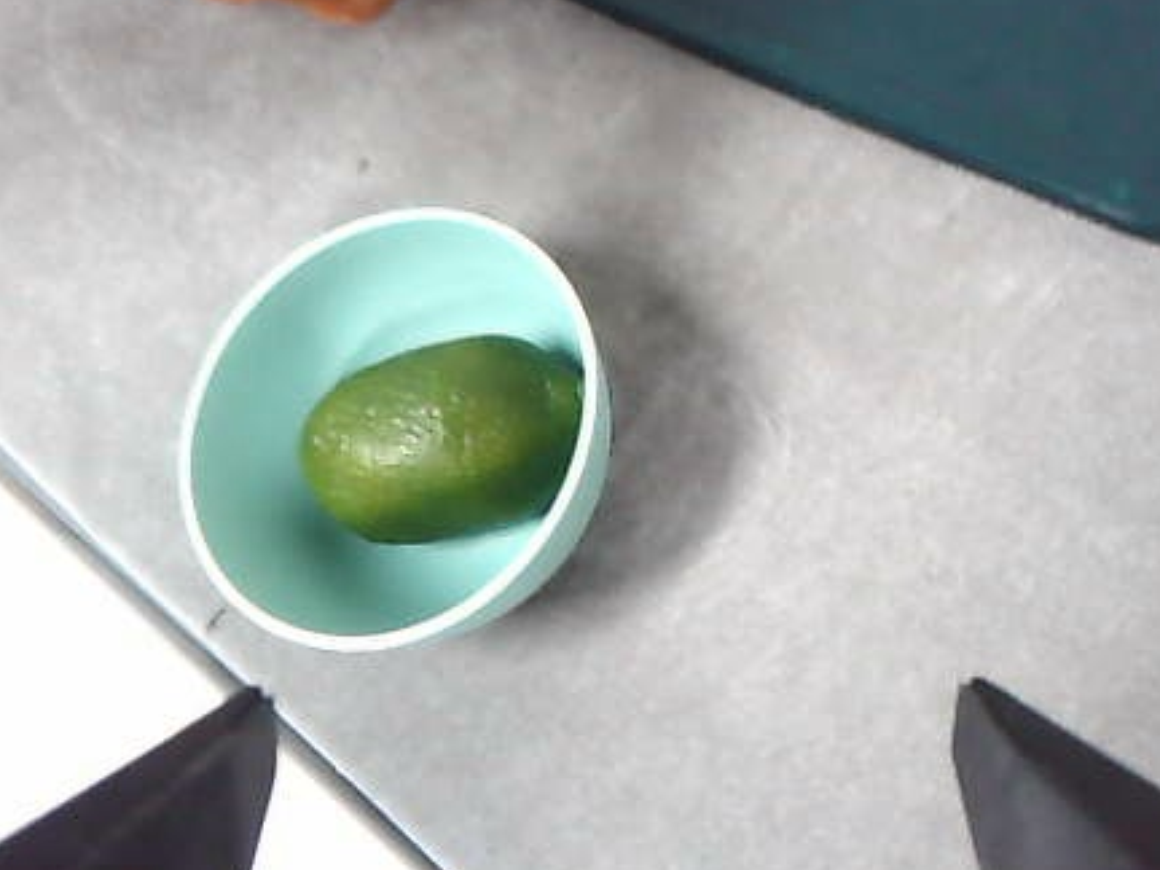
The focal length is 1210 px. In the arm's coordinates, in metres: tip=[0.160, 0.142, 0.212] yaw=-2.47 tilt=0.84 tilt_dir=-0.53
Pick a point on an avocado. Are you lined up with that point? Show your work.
Avocado: pixel (447, 436)
Spot straight below the gripper: (910, 848)
Offset right in the picture ≈ -0.099 m
Offset up in the picture ≈ 0.097 m
Picture right, in the arm's axes = (cos(yaw), sin(yaw)) = (cos(-2.47), sin(-2.47)) = (-0.783, -0.622)
Picture up, in the arm's axes = (-sin(yaw), cos(yaw)) = (0.622, -0.783)
Move = offset right * picture right + offset up * picture up = -0.099 * (-0.783, -0.622) + 0.097 * (0.622, -0.783) = (0.138, -0.014) m
Target = tip + move = (0.160, 0.142) + (0.138, -0.014) = (0.298, 0.128) m
Distance to move = sqrt(0.138^2 + (-0.014)^2) = 0.139 m
Lined up (within 0.02 m)? 0.139 >= 0.02, so no
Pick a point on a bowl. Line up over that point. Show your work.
Bowl: pixel (259, 422)
Spot straight below the gripper: (910, 848)
Offset right in the picture ≈ -0.164 m
Offset up in the picture ≈ 0.112 m
Picture right, in the arm's axes = (cos(yaw), sin(yaw)) = (cos(-2.47), sin(-2.47)) = (-0.783, -0.622)
Picture up, in the arm's axes = (-sin(yaw), cos(yaw)) = (0.622, -0.783)
Move = offset right * picture right + offset up * picture up = -0.164 * (-0.783, -0.622) + 0.112 * (0.622, -0.783) = (0.198, 0.014) m
Target = tip + move = (0.160, 0.142) + (0.198, 0.014) = (0.358, 0.156) m
Distance to move = sqrt(0.198^2 + 0.014^2) = 0.198 m
Lined up to begin with (within 0.02 m)? 0.198 >= 0.02, so no
